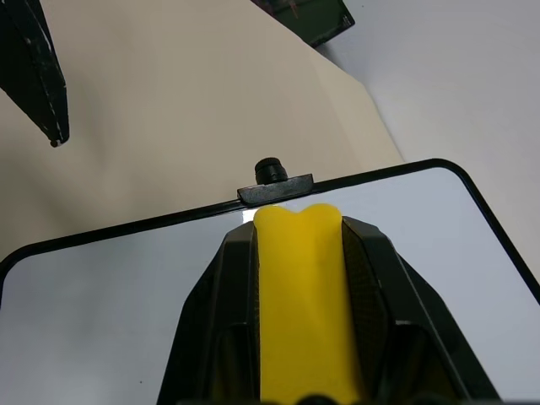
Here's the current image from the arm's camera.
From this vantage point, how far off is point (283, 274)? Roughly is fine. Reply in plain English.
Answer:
The camera sees point (283, 274) at a depth of 9 cm.
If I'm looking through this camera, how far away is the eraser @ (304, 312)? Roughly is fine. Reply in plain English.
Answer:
The distance between the lens and the eraser @ (304, 312) is 8 cm.
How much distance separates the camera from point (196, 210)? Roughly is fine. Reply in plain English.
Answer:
In camera coordinates, point (196, 210) has a depth of 12 cm.
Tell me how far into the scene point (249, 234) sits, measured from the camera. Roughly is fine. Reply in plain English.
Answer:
Relative to the camera, point (249, 234) sits at a depth of 9 cm.
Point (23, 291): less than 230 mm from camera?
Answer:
yes
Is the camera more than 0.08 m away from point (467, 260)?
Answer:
yes
